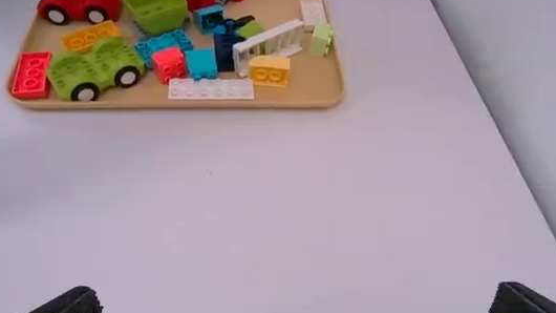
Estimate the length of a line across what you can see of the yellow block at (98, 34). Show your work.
Real size ≈ 6.3 cm
Endpoints: (65, 47), (117, 28)
Size in pixels = √((117 − 65)² + (47 − 28)²) = 55 px
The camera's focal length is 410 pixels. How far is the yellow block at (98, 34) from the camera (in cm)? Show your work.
Depth = focal length × real size / size in pixels = 410 × 6.3 / 55 = 47.0 cm
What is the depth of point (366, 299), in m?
0.36
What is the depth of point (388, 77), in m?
0.54
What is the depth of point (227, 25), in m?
0.52
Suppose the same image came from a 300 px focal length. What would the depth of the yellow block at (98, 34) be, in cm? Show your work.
Depth = focal length × real size / size in pixels = 300 × 6.3 / 55 = 34.4 cm
